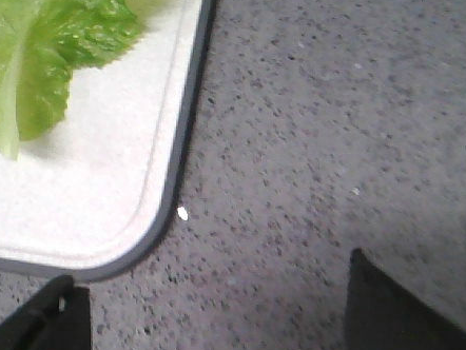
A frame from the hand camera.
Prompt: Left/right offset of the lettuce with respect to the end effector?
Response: Left 88 millimeters

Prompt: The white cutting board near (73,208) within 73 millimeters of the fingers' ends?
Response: No

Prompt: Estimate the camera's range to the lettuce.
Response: 286 millimeters

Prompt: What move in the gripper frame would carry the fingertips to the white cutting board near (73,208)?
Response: Left 69 millimeters, then down 39 millimeters, then forward 137 millimeters

